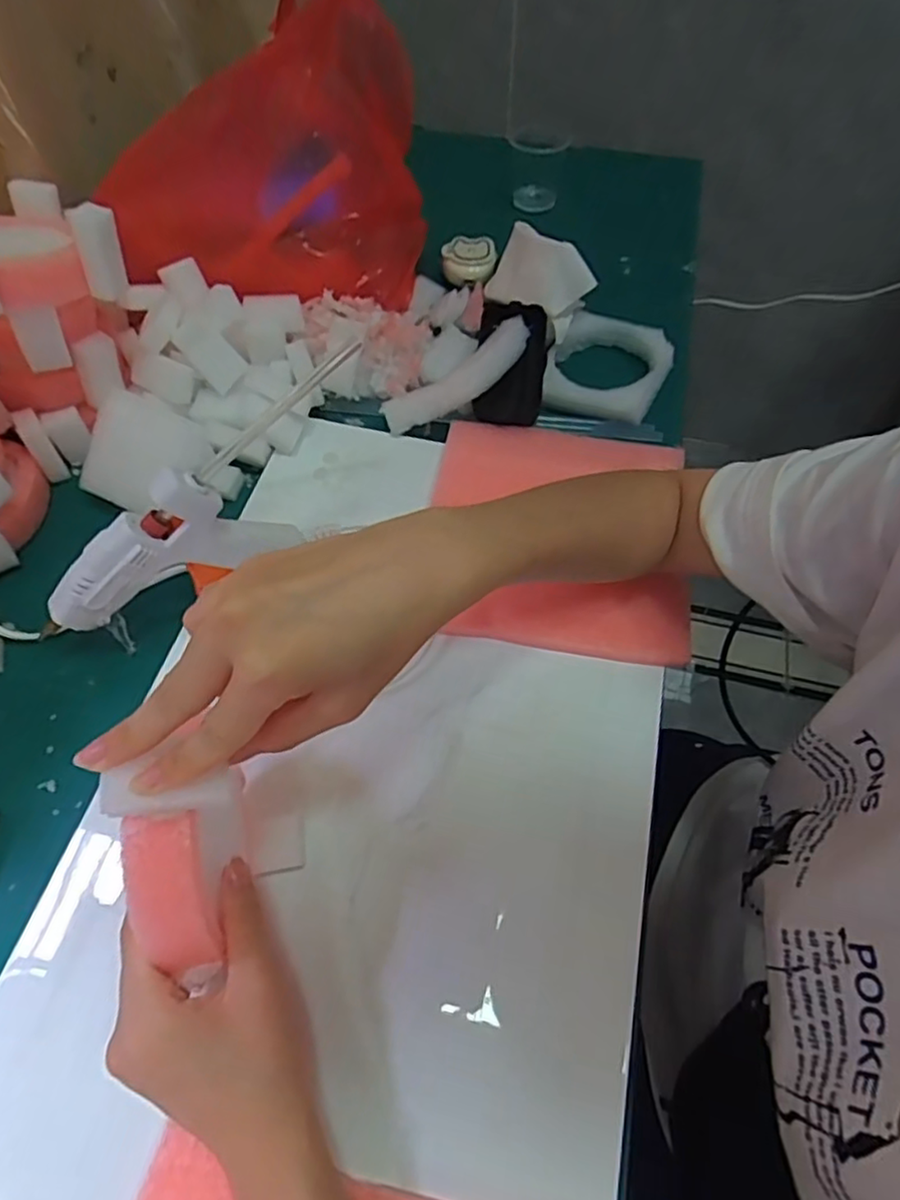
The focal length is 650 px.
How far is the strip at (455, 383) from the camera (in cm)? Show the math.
Edge pixels: (388, 429), (529, 334)
Physical span ≈ 12.8 cm
Span in pixels = sqrt((529 - 388)^2 + (429 - 334)^2) = 170 px
Distance = focal length * physical span / span in pixels = 650 * 12.8 / 170 = 48.9 cm
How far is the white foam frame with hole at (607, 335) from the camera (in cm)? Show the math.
Edge pixels: (549, 351), (664, 381)
Physical span ≈ 9.5 cm
Span in pixels = sqrt((664 - 549)^2 + (381 - 351)^2) = 119 px
Distance = focal length * physical span / span in pixels = 650 * 9.5 / 119 = 51.9 cm
